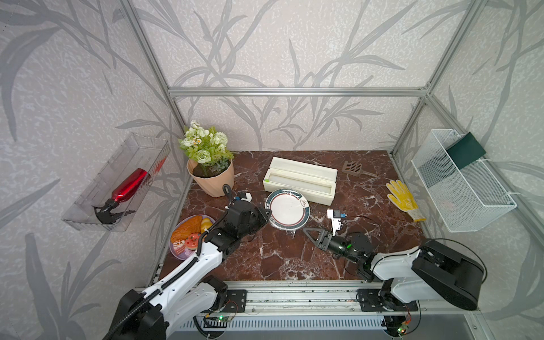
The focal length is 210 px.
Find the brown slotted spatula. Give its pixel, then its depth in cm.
(353, 167), 112.7 cm
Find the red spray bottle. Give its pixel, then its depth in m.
(107, 213), 0.598 m
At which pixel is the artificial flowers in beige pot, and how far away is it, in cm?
(210, 163), 92.8 cm
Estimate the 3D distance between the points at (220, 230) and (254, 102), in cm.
66.4
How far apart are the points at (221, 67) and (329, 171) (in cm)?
67.9
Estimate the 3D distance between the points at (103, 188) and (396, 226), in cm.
112.0
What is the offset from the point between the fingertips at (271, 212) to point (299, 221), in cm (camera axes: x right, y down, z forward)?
10.7, 3.6, -0.2
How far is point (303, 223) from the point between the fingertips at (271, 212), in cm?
12.8
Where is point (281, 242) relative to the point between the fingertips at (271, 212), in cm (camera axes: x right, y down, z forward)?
3.4, 14.7, 8.2
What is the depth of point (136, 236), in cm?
79.6
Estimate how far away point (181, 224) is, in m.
0.91
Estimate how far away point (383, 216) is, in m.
0.97
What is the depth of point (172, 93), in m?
0.95
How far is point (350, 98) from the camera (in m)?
1.02
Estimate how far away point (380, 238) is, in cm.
90.1
